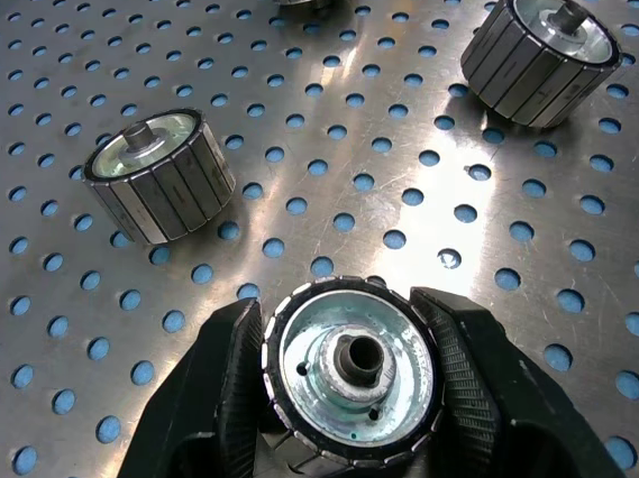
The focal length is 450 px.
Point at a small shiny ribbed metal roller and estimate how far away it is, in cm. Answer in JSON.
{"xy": [162, 176], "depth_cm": 11.0}
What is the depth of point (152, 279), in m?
0.128
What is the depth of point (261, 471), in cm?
9.7
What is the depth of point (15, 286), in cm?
13.4
